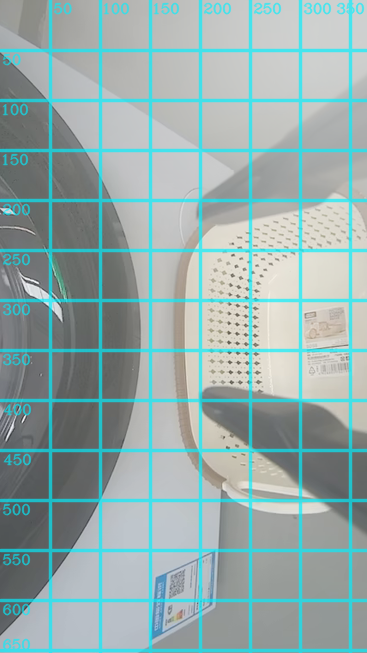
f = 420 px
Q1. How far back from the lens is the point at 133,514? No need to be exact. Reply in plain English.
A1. Close to 440 millimeters.

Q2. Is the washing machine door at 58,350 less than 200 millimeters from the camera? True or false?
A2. False.

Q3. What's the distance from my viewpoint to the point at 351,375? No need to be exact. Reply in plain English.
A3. Close to 479 millimeters.

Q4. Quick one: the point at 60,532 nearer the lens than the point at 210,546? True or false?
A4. True.

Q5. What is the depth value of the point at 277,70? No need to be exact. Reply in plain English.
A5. I'd say 597 millimeters.

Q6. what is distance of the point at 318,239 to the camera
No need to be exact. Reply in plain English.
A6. 487 millimeters, roughly.

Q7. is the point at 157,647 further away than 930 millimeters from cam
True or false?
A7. False.

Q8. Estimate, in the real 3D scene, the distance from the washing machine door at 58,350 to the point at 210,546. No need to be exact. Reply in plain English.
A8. Looks like 347 millimeters.

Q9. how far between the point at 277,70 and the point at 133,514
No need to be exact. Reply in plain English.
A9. Estimated: 626 millimeters.

